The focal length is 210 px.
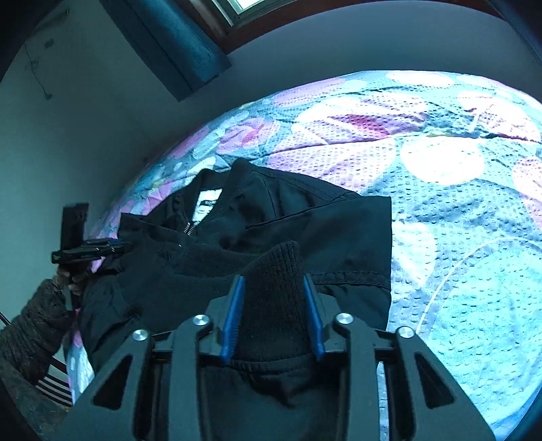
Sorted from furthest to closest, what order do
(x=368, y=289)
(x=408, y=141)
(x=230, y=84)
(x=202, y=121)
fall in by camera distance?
(x=202, y=121), (x=230, y=84), (x=408, y=141), (x=368, y=289)

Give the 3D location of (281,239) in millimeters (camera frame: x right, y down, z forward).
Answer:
(7, 7, 166)

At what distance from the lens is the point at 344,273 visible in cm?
11.3

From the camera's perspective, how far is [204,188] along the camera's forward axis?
32.1 cm

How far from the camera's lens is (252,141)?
0.343 meters

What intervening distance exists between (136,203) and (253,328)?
602mm

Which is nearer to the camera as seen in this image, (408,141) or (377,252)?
(377,252)

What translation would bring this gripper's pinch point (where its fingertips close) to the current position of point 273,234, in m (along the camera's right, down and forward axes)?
(-0.001, -0.033, 0.043)

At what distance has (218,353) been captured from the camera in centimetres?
6.1

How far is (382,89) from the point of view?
24.1cm

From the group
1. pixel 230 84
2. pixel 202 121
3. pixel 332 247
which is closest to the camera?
pixel 332 247

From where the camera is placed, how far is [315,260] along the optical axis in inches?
5.18

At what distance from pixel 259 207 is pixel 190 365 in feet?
0.572

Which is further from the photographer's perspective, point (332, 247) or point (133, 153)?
point (133, 153)

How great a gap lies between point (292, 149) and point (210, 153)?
228mm

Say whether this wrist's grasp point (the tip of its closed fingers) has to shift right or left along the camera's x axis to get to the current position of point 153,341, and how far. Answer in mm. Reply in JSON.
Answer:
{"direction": "left", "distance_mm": 48}

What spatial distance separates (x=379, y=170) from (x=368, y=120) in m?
0.099

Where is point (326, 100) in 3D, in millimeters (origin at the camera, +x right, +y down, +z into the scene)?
(92, -222, 303)

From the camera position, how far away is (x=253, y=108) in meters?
0.460

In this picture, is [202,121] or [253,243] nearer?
[253,243]

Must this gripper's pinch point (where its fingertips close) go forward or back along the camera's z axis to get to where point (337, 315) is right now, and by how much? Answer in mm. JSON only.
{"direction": "back", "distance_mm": 53}

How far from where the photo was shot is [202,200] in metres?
0.303

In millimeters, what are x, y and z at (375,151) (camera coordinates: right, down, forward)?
(111, -84, 195)

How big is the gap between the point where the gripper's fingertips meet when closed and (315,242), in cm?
4.1

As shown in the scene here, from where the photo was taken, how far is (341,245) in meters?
0.127

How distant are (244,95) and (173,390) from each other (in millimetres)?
846

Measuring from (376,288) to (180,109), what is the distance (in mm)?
1046
